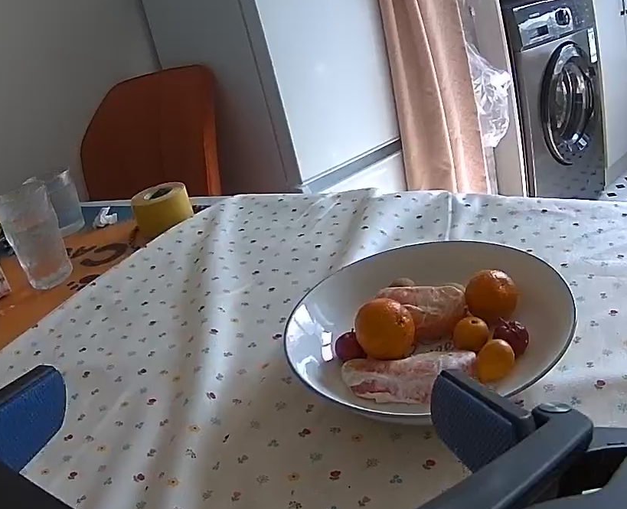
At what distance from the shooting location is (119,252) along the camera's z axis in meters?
0.727

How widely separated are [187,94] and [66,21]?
434mm

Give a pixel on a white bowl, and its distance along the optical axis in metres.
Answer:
(546, 287), 0.394 metres

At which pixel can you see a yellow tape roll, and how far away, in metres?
[162, 204], 0.735 metres

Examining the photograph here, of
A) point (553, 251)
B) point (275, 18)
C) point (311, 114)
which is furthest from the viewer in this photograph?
point (311, 114)

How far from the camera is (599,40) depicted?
1931 millimetres

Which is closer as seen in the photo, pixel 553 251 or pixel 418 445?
pixel 418 445

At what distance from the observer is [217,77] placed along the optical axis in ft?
4.309

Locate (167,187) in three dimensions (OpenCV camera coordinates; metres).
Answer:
(-0.204, -0.093, 0.779)

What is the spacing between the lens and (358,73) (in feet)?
4.246

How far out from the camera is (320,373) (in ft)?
1.277

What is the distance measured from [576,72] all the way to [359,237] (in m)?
1.684

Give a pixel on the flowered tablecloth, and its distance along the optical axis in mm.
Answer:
(197, 310), 522 mm

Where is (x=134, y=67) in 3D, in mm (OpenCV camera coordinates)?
(-497, -528, 1495)

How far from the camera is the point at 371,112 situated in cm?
134.2

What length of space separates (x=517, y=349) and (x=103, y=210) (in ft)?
2.253

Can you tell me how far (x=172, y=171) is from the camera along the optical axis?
1.331 metres

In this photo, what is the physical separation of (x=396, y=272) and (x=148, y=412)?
22.7 centimetres

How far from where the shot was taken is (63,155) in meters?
1.434

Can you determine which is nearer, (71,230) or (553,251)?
(553,251)
